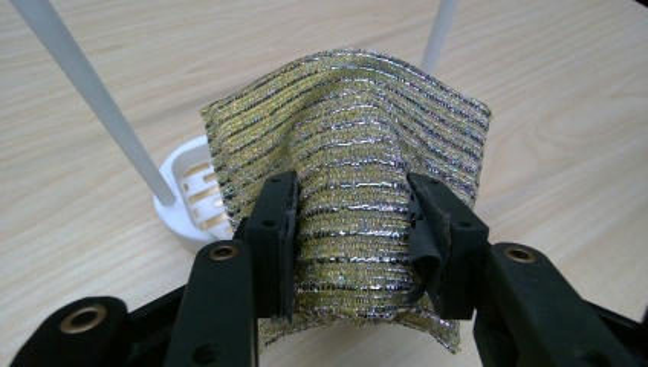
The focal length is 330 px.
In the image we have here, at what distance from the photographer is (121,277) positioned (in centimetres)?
16.8

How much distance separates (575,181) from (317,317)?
0.207 m

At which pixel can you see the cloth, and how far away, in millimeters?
[359, 184], 90 millimeters

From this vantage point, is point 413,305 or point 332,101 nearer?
point 413,305

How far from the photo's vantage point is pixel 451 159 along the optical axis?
11.6cm

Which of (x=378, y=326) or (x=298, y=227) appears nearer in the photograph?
(x=298, y=227)

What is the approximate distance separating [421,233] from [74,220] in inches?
7.57

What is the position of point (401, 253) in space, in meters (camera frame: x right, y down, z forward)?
(0.020, 0.018, 0.084)

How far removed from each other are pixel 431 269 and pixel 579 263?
153 mm

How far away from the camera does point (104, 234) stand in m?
0.180

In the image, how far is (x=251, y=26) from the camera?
0.281 meters

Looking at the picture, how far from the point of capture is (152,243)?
0.586 feet

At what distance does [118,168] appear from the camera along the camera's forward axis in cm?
20.2

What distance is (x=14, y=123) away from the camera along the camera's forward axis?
0.718 feet

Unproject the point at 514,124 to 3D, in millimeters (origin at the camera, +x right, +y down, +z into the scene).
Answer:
(134, -42, 232)

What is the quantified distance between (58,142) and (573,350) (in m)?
0.269

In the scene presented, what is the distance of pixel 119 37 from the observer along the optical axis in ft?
0.881

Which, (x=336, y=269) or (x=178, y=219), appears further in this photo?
(x=178, y=219)
